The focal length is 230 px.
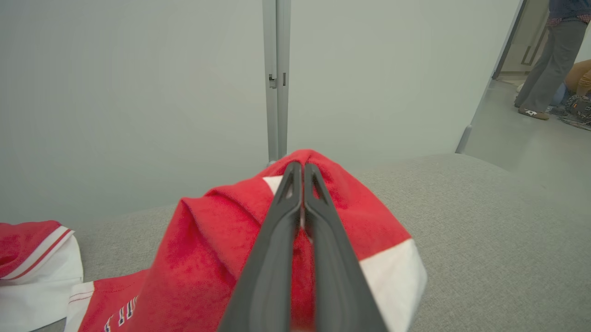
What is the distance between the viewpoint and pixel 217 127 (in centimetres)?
57.2

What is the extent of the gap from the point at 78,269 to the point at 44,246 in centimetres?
4.5

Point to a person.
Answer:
(549, 60)

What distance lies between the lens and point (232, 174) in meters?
0.65

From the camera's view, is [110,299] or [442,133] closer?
[110,299]

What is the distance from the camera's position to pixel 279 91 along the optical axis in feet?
1.97

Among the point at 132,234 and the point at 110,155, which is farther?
the point at 110,155

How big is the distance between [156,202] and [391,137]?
809mm

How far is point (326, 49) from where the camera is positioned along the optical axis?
593mm

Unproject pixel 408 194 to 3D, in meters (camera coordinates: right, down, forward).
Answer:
(0.188, 0.058, 0.368)

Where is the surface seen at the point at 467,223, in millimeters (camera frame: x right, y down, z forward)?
(246, 92, 312)

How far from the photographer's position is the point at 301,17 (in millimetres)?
532

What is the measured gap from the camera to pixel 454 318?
0.664ft

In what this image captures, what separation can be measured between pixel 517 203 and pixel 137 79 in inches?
29.35

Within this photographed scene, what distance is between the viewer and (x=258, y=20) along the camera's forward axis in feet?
1.62

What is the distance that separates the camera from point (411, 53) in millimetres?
699

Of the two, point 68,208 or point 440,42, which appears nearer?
point 68,208

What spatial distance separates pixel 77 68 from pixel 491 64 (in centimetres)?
130.4
